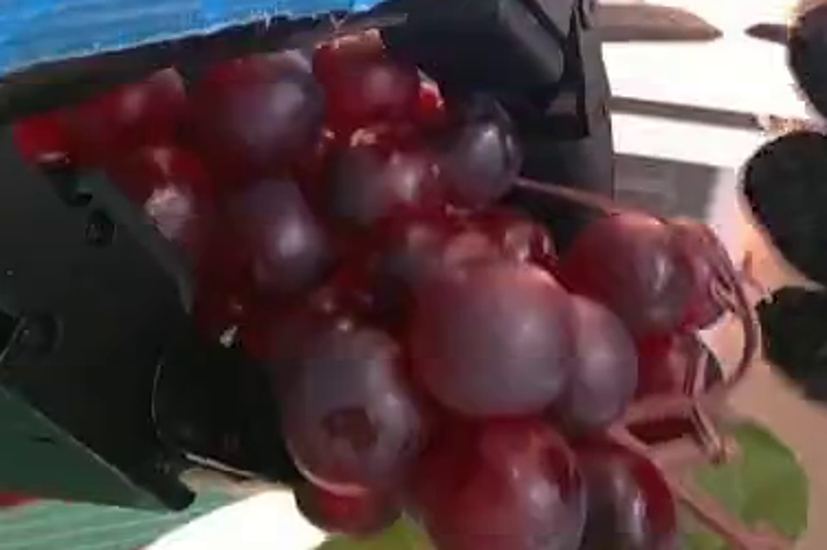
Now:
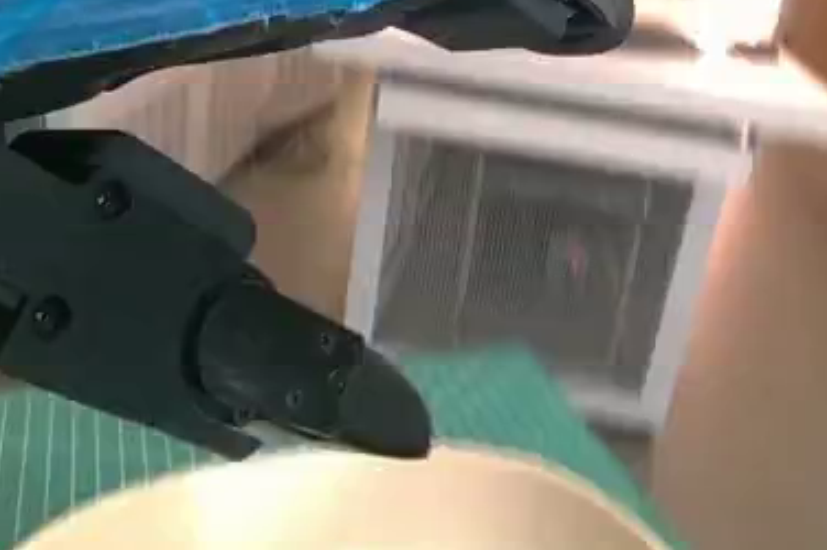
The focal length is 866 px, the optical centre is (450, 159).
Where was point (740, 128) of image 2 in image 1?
[755, 112]
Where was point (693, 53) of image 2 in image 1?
[711, 35]
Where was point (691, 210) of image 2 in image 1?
[710, 191]
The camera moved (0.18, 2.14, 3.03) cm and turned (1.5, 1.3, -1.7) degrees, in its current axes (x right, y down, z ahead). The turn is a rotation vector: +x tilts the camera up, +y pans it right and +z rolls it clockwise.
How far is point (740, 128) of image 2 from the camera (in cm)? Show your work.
In image 1: (755, 112)
Lens distortion: small
With the camera's turn undone = (755, 112) rotated by (-1.5, -1.3, 1.7) degrees = (734, 144)
Parallax in y = 144 − 128 = 16 px
Pixels from centre = 144 − 159 = -15 px
Depth = (focal length × move down − pixels from centre × move ahead) / parallax = (866 × 2.14 − (-15) × 3.03) / 16 = (1853.24 − (-45.45)) / 16 = 1898.69 / 16 = 118.7 cm
